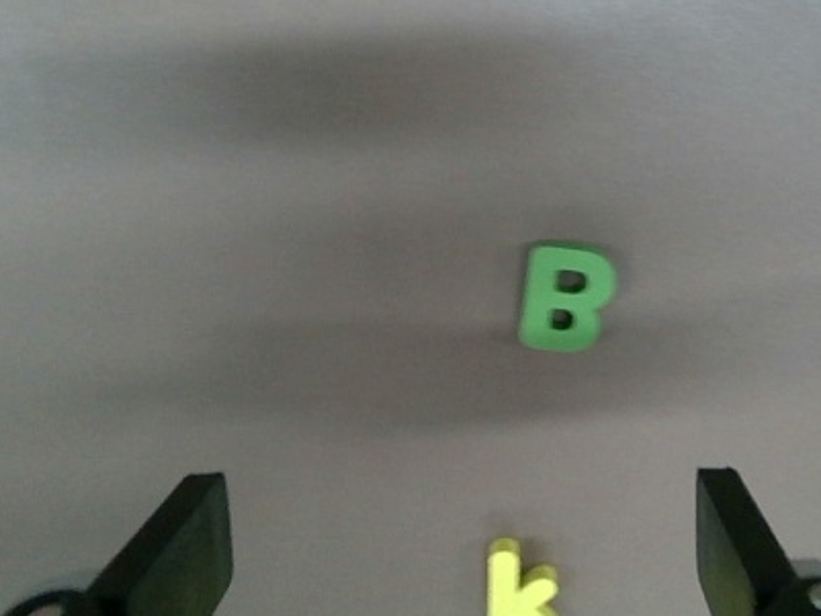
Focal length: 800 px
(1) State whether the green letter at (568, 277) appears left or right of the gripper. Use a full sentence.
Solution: The green letter at (568, 277) is positioned to the gripper's right.
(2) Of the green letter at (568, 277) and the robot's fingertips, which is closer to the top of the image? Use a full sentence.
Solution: The green letter at (568, 277) is nearer the top of the image than the robot's fingertips.
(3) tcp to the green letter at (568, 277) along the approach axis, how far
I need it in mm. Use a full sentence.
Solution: Along where the gripper points, the separation between its tips and the green letter at (568, 277) is 72 millimeters.
